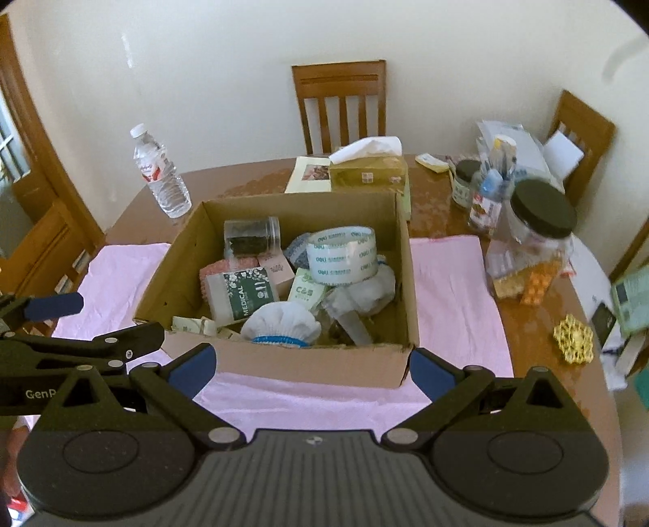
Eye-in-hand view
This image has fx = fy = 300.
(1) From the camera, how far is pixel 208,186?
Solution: Estimated at 67.6 cm.
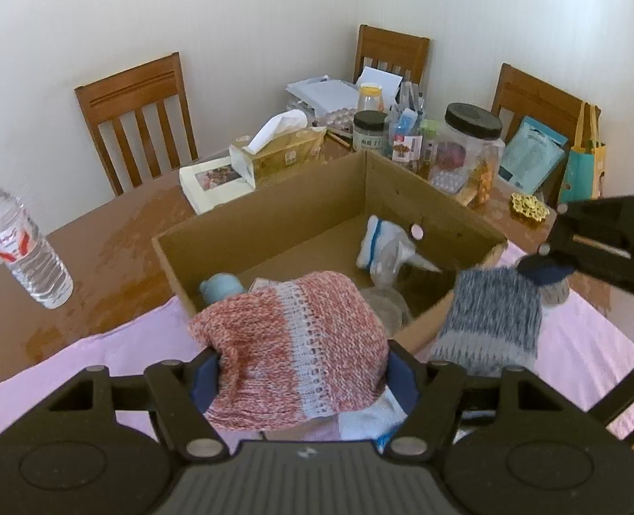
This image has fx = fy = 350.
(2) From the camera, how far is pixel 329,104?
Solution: Estimated at 109.9 cm.
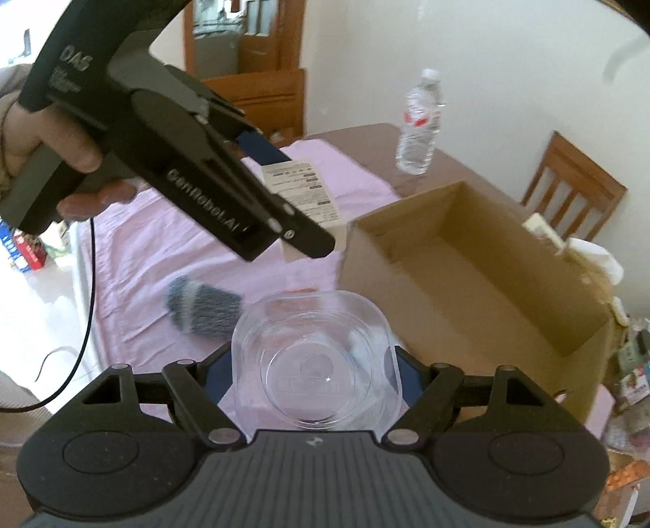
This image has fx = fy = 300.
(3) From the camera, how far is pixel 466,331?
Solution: Estimated at 33.7 cm.
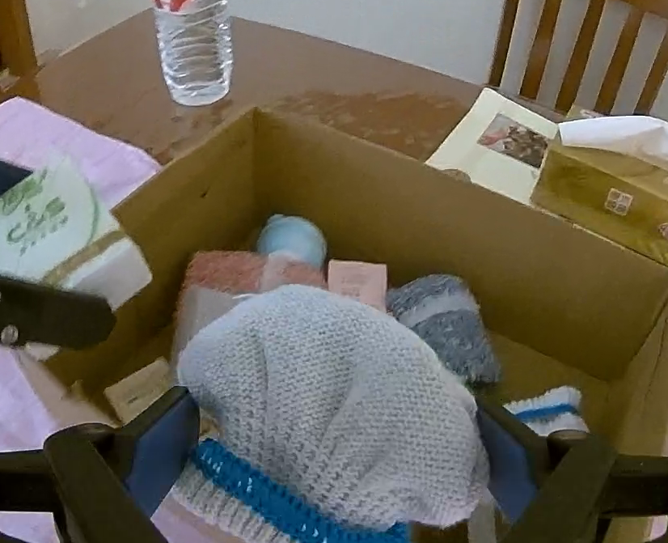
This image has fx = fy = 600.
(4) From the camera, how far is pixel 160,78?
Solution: Estimated at 60.2 cm.
